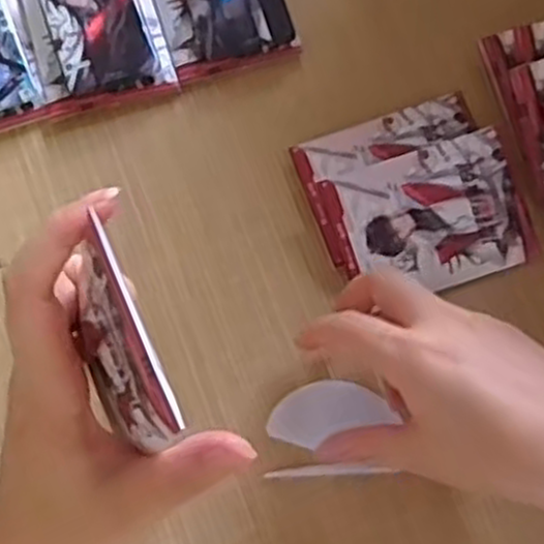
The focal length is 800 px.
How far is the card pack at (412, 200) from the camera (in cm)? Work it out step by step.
Edge pixels: (342, 252), (518, 192)
Actual size: about 9.6 cm
Size in pixels = sqrt((518 - 342)^2 + (252 - 192)^2) = 186 px
Distance from the camera = focal length * actual size / size in pixels = 800 * 9.6 / 186 = 41.3 cm
